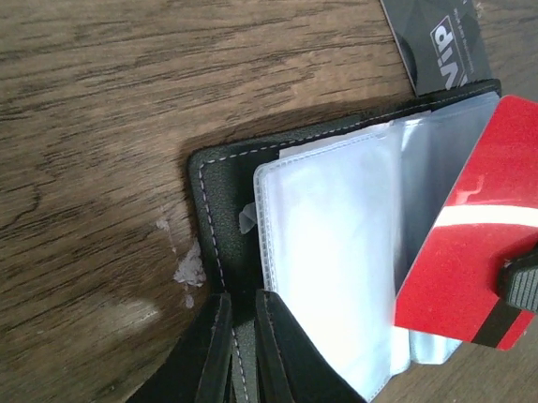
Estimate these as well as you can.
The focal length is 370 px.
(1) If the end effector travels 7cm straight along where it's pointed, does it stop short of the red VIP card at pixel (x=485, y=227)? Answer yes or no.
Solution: No
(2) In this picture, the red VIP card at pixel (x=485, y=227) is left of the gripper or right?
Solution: Should be right.
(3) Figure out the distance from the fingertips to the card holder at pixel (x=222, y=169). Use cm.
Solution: The gap is 3.8cm.
